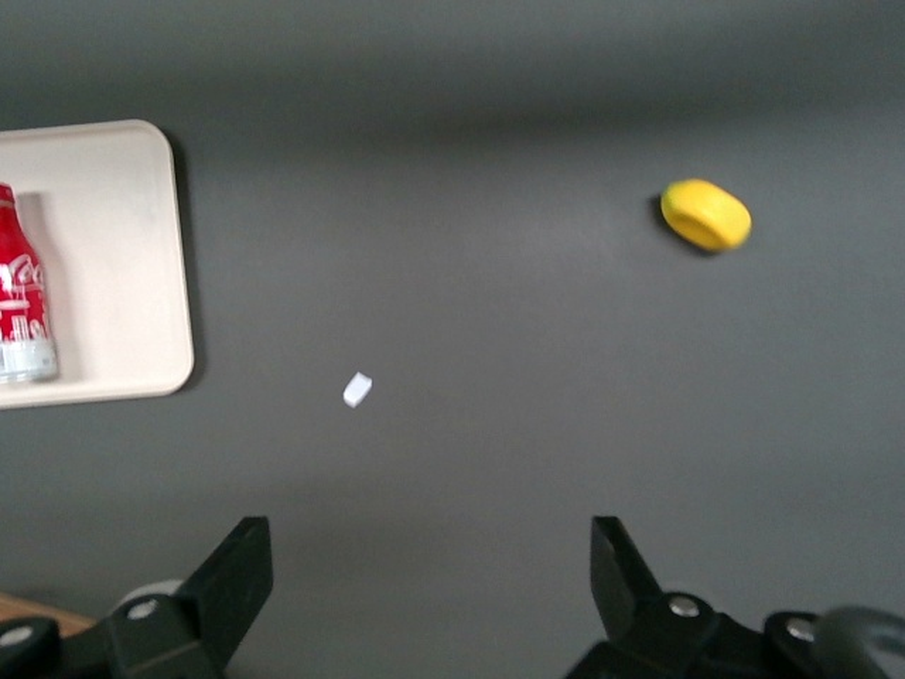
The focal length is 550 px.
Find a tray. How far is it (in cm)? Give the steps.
Pixel: (92, 184)
Opposite edges: (75, 126), (98, 400)
Size in pixels = √((98 - 75)² + (400 - 126)²) = 275 px
Physical size ≈ 27.4 cm
Depth = focal length × physical size / size in pixels = 550 × 27.4 / 275 = 54.8 cm
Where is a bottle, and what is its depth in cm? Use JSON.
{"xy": [26, 343], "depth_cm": 51.6}
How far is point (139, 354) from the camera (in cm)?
54.6
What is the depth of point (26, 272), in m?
0.517
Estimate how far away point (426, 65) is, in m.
0.538
